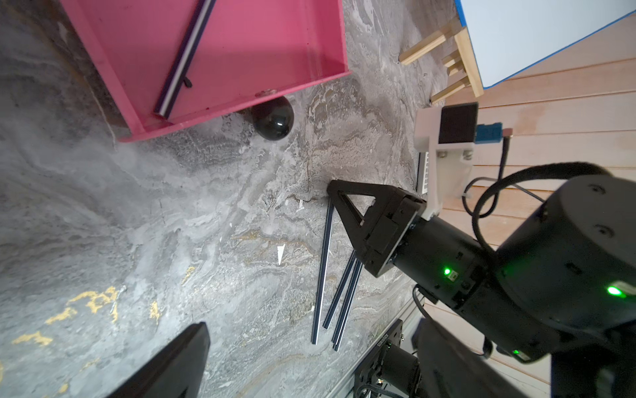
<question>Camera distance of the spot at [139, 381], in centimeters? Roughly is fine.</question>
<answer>6 cm.</answer>
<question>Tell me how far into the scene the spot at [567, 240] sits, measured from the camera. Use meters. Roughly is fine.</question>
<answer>0.10 m.</answer>
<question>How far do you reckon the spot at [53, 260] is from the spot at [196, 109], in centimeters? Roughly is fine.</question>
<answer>10 cm.</answer>
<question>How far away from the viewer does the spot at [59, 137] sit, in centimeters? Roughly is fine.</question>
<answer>10 cm.</answer>
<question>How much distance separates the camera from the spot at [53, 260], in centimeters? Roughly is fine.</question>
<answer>11 cm.</answer>
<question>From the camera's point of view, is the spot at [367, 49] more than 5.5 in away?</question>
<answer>Yes.</answer>
